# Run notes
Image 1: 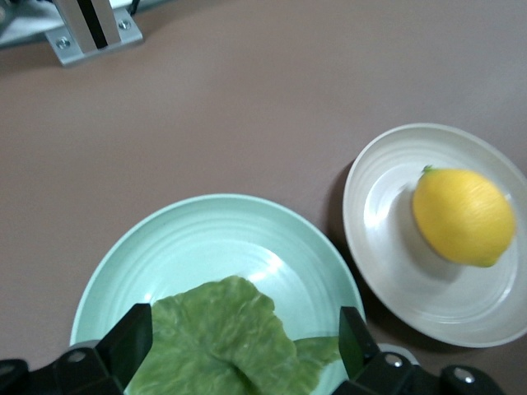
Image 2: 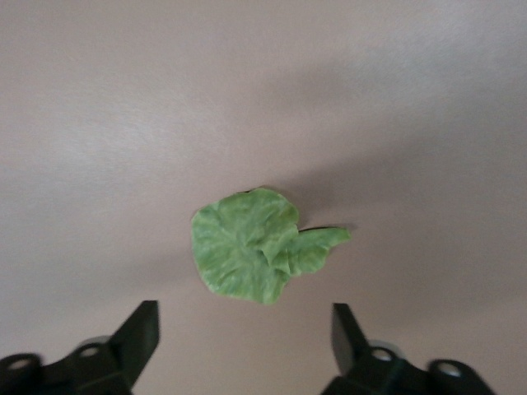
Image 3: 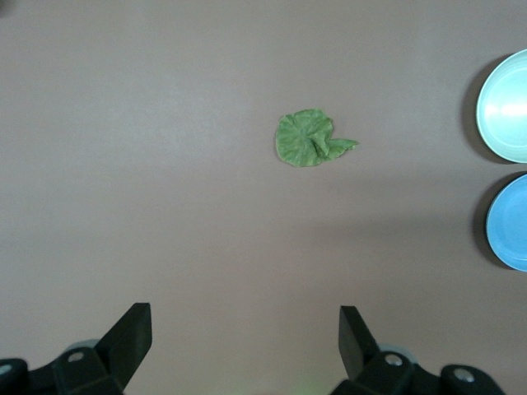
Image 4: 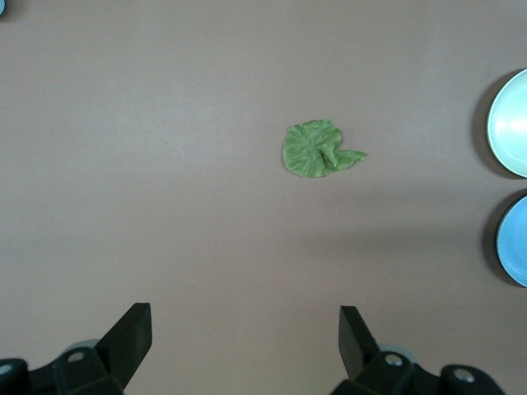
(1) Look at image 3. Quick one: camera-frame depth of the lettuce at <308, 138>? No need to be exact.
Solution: 608 mm.
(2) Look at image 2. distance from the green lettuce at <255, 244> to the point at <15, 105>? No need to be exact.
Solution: 229 mm.
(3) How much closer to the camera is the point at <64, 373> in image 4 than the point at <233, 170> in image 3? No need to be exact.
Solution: 530 mm.
